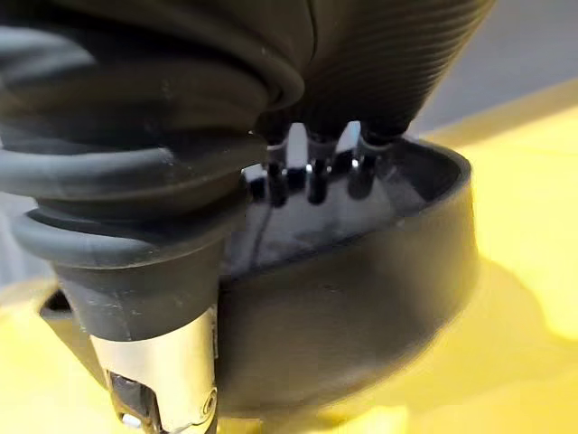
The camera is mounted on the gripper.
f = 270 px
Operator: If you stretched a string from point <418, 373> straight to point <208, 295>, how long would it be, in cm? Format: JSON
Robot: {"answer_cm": 12.6}
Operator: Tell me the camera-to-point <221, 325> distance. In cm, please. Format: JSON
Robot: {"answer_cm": 8.1}
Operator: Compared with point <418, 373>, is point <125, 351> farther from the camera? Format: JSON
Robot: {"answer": false}
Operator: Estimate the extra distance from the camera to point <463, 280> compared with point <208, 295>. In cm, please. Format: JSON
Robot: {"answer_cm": 3.7}
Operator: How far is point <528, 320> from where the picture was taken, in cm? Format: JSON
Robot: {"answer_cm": 14.1}
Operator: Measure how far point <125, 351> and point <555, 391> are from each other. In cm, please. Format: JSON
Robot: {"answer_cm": 16.9}
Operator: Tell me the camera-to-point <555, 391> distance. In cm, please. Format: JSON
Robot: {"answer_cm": 11.4}
